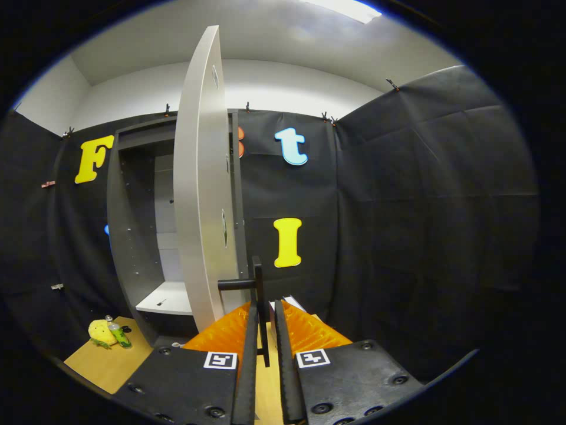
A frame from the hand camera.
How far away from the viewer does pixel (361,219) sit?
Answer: From where the picture was taken, pixel (361,219) is about 97.4 centimeters away.
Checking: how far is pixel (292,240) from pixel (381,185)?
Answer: Between pixel (292,240) and pixel (381,185), the distance is 56.7 centimeters.
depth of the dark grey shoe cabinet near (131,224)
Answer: Along the camera's viewing axis, the dark grey shoe cabinet near (131,224) is 45.7 centimeters out.
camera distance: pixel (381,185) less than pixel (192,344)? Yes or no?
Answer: No
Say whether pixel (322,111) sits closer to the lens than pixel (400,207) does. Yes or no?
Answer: No
